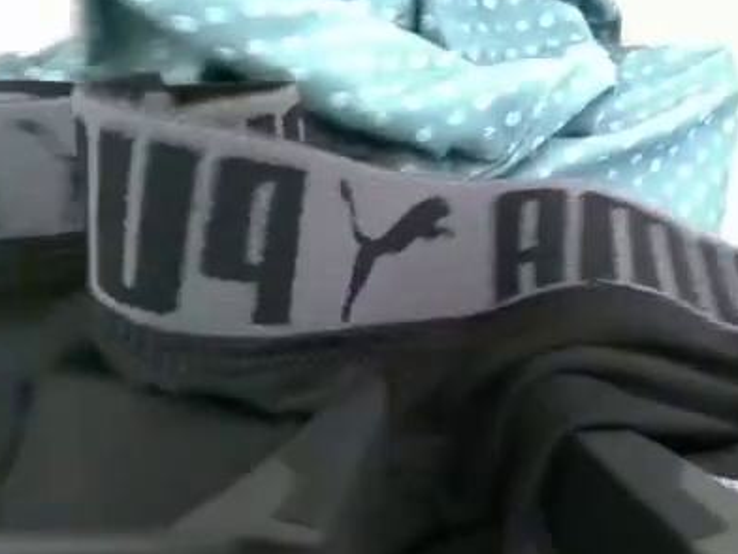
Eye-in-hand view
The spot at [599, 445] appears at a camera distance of 0.077 m.
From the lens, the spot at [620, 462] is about 0.072 m away.
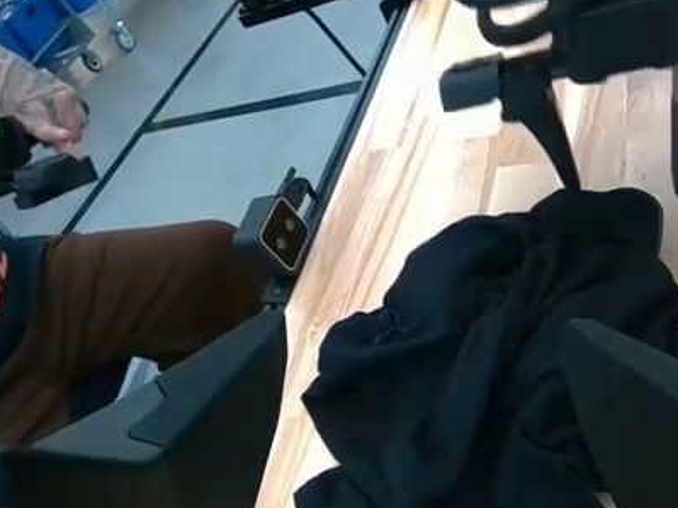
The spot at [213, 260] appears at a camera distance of 0.845 m.
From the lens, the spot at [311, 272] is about 0.422 m away.
